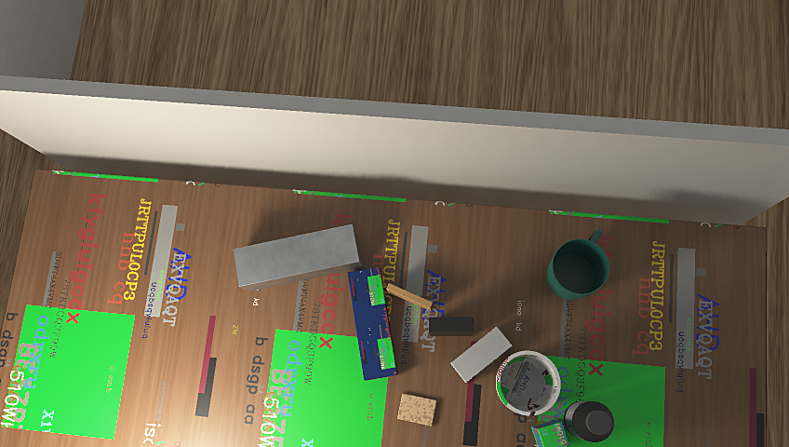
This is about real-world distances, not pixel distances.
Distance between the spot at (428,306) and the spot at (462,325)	0.068 m
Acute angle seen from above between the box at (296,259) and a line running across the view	11°
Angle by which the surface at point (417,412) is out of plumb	90°
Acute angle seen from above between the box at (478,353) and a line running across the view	38°
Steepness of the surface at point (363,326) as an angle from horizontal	0°
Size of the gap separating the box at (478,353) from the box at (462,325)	0.012 m
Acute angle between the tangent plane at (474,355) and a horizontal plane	0°
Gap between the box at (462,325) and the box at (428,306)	0.016 m
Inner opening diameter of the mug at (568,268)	0.075 m
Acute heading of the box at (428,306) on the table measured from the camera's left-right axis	24°
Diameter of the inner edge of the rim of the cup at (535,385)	0.074 m
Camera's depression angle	77°
